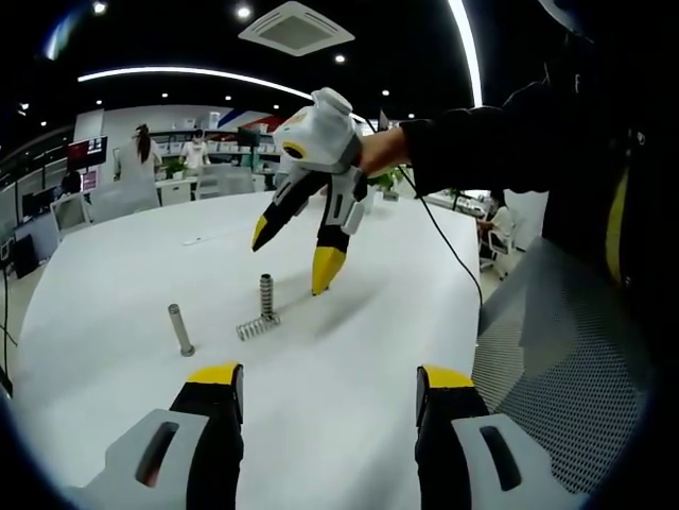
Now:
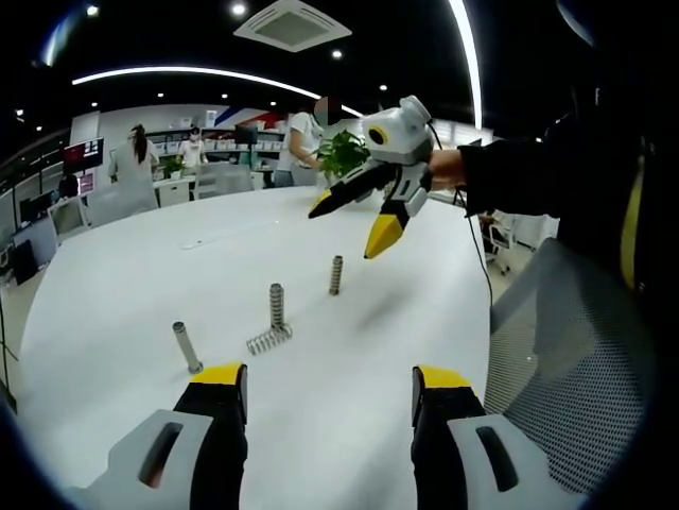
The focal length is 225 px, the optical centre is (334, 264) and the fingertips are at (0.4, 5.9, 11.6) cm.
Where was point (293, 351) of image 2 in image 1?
[283, 340]
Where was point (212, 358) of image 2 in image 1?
[204, 343]
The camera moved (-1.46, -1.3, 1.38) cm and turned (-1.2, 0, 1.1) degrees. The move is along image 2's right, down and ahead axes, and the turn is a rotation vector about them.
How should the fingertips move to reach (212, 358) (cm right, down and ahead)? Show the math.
Same point in image 1: (204, 343)
Lens distortion: too large to triangulate
Depth by eye ≈ 19.2 cm
Right of the camera ≈ -12.5 cm
Down from the camera ≈ 9.7 cm
Offset = (right, down, depth) − fingertips = (-12.5, 9.7, 19.2) − (0.4, 5.9, 11.6) = (-12.9, 3.8, 7.6) cm
Is that point where the fingertips would close? no
